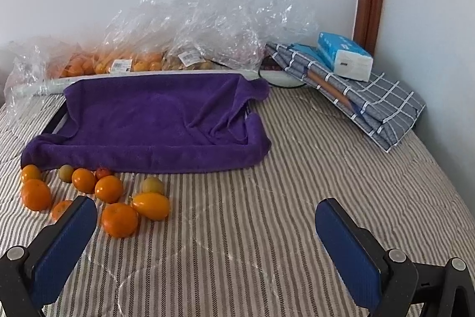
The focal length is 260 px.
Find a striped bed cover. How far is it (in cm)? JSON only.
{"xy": [232, 290], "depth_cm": 20.8}
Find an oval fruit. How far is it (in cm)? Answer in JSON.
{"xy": [150, 205], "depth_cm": 26.7}
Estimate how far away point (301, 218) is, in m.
0.270
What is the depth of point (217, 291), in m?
0.208
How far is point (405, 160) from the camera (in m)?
0.327
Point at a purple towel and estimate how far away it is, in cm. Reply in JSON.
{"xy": [174, 121], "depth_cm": 41.4}
